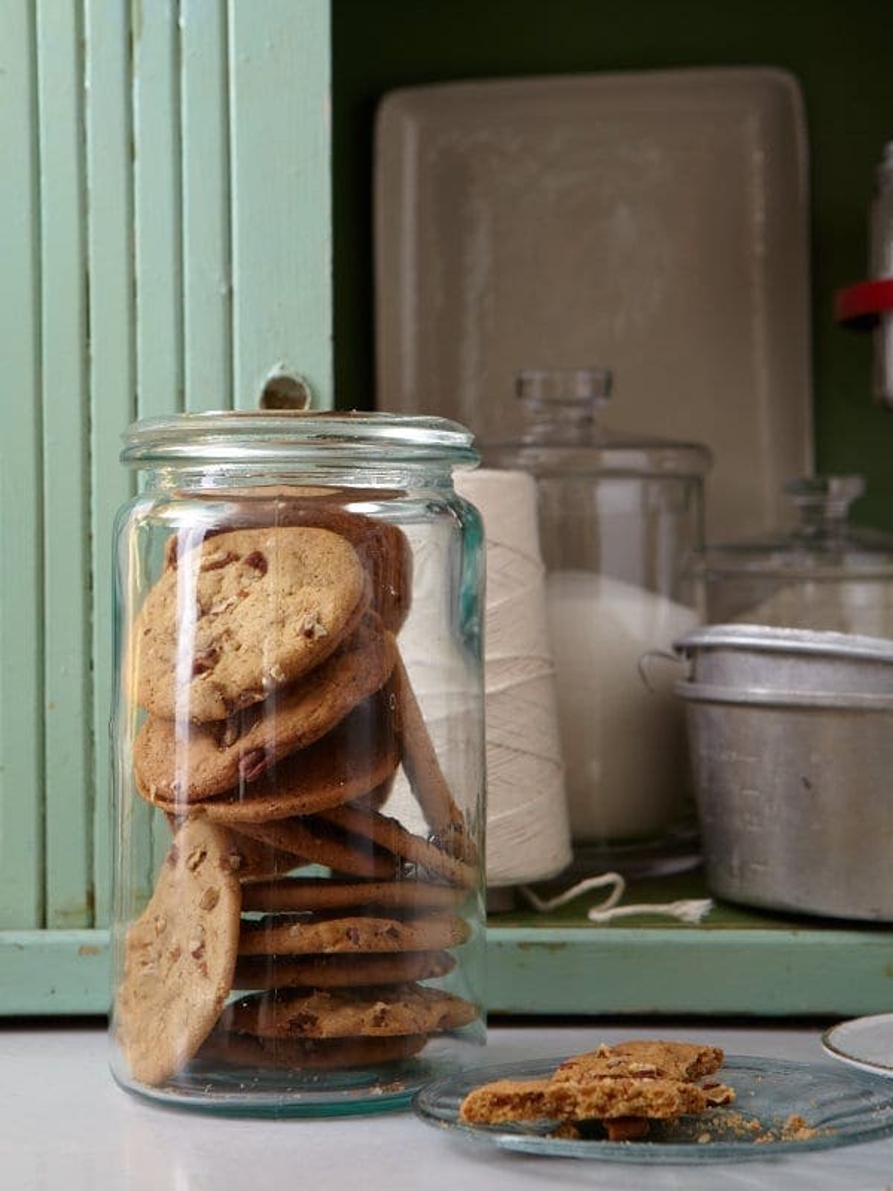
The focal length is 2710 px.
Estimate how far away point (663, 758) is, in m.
1.15
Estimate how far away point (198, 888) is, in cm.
88.5
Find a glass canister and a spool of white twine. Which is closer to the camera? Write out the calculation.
Glass canister: at (296, 764), depth ~ 87.6 cm
Spool of white twine: at (518, 687), depth ~ 105.5 cm
Comparison: 87.6 < 105.5
Closer to the camera: glass canister
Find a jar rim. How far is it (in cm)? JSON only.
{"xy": [296, 436], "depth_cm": 89.0}
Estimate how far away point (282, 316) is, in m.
1.01
